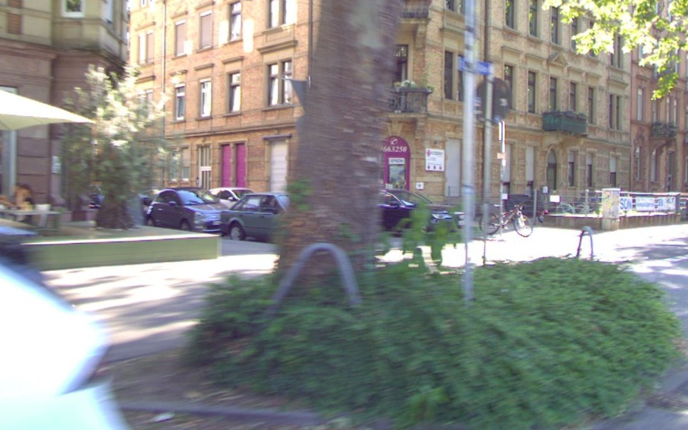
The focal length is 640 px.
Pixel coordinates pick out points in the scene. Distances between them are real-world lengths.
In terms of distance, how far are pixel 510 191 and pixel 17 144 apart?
712 inches

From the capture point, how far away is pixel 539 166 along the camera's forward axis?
108ft

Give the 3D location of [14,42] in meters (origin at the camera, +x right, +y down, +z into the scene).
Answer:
(-7.60, -3.81, 13.81)

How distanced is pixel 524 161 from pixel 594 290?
2565 cm

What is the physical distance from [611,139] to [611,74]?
3.86m

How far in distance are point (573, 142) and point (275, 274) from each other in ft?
106

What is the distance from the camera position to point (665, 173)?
46242 millimetres

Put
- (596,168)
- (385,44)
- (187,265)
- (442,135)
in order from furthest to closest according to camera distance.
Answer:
(596,168) > (442,135) > (187,265) > (385,44)

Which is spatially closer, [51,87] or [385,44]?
[385,44]

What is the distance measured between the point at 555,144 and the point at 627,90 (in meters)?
10.5

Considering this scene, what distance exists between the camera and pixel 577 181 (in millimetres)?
36296

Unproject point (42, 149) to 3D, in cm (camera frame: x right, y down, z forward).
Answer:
(-729, -151, 1461)

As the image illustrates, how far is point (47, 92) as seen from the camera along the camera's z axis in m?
14.7

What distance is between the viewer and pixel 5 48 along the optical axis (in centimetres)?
1379

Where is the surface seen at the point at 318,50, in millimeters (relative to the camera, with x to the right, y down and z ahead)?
(-206, -1206, 4837)

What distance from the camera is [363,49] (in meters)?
4.70

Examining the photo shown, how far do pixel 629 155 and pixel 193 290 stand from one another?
39.1 metres

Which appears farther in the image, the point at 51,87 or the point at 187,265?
the point at 51,87

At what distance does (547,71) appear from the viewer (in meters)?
33.1

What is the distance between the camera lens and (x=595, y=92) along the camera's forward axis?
3770 cm

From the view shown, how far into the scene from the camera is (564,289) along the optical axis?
6652 millimetres

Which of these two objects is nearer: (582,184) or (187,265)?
(187,265)

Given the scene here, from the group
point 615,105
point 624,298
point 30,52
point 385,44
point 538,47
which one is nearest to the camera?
point 385,44
